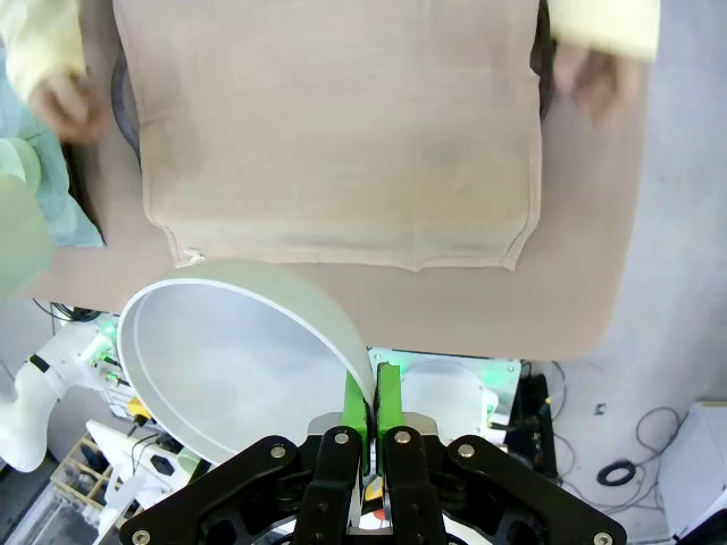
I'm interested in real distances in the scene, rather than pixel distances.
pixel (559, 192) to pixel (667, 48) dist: 43 inches
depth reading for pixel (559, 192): 13 inches
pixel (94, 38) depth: 14 inches
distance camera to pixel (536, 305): 16 inches
